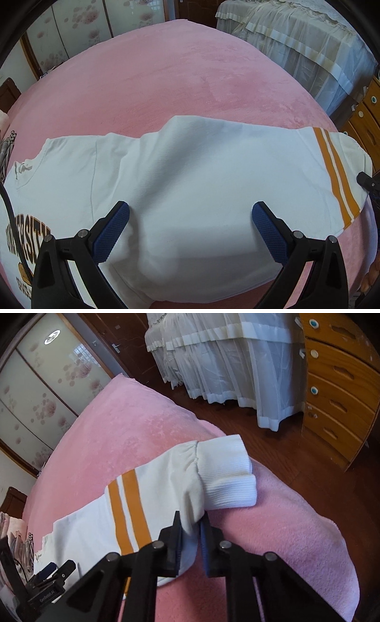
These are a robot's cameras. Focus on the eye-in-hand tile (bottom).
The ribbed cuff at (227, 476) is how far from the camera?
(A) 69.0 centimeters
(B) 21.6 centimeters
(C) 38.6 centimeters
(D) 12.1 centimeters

D

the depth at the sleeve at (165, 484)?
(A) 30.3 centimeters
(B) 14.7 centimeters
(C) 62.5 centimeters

B

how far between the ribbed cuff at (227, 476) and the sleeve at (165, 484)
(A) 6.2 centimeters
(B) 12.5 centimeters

A

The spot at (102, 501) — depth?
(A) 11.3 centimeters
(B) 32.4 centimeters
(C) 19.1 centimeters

C

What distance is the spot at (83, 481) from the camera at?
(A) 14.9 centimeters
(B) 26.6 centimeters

B

